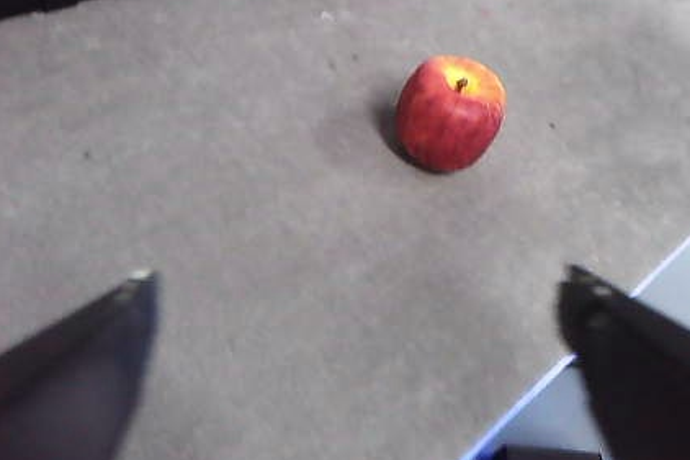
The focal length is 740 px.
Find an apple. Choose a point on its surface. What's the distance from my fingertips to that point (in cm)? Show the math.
Where the fingertips would meet: at (361, 294), depth: about 13.3 cm
Apple: at (453, 97), depth: about 47.2 cm
Ahead = object depth - fingertip depth = 47.2 - 13.3 = 33.9 cm
Right of the fingertips: about 5.9 cm
Down from the fingertips: about -5.7 cm
Distance = sqrt(ahead^2 + right^2 + down^2) = sqrt(33.9^2 + 5.9^2 + (-5.7)^2) = 34.9 cm
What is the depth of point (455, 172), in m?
0.522
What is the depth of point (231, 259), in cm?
41.3
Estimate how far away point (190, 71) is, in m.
0.501
